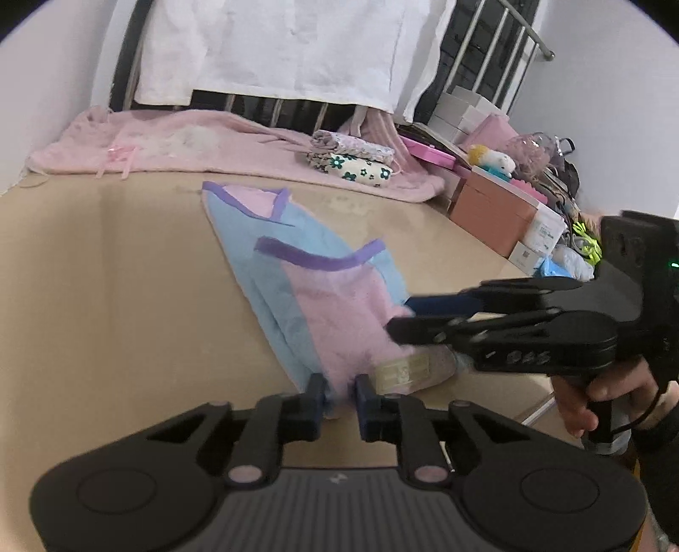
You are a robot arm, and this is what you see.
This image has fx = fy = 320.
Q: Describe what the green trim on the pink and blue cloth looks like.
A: The trim on the pink and blue cloth is purple, not green.
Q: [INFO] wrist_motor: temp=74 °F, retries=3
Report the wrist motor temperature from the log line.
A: 74 °F
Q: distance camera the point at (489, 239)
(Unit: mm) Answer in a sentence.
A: In camera coordinates, the point at (489, 239) has a depth of 623 millimetres.
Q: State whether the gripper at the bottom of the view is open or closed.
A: It is mostly closed, with only a small gap between its fingertips.
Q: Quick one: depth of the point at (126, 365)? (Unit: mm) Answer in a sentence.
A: From the lens, the point at (126, 365) is about 149 millimetres away.
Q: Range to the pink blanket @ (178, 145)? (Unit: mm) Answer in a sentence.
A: From where the picture was taken, the pink blanket @ (178, 145) is about 454 millimetres away.
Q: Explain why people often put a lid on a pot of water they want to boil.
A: A lid traps heat and steam, so the water boils sooner.
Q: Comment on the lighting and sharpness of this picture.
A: Evenly lit indoors, slightly soft
